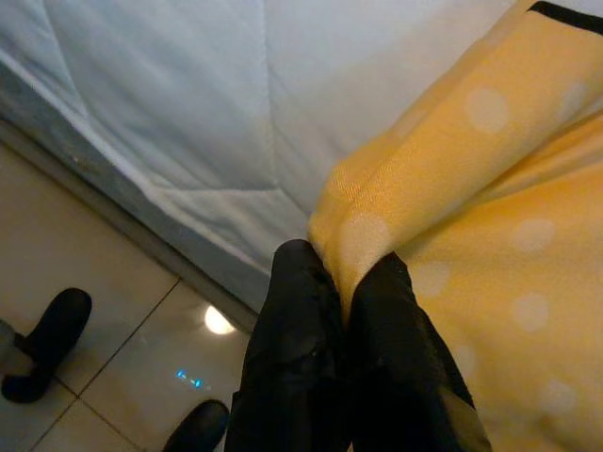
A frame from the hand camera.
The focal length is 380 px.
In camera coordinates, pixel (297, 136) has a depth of one hundred sixty-seven millimetres.
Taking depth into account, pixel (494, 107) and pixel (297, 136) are one hundred one millimetres apart.
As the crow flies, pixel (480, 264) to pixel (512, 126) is thirty-seven millimetres.
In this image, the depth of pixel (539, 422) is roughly one hundred four millimetres.
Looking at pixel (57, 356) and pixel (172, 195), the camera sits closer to pixel (172, 195).
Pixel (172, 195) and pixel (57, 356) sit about five hundred seventy-seven millimetres from each other.
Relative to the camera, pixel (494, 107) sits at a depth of seventy-five millimetres.
